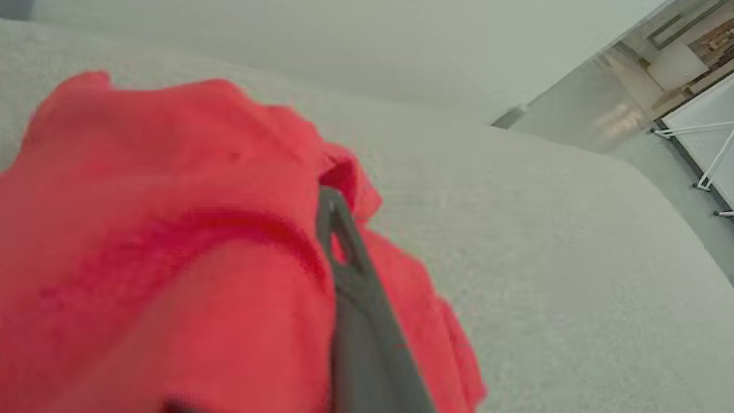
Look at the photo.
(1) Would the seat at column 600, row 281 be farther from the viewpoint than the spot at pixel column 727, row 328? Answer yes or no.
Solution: no
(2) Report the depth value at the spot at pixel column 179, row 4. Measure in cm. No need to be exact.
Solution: The spot at pixel column 179, row 4 sits about 52 centimetres away.
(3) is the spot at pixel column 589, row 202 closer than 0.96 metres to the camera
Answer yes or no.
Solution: yes
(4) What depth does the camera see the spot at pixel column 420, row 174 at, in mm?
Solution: Roughly 360 millimetres.
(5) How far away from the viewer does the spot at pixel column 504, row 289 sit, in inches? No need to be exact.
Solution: Close to 13 inches.
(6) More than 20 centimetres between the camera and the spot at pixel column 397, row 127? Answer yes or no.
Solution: yes
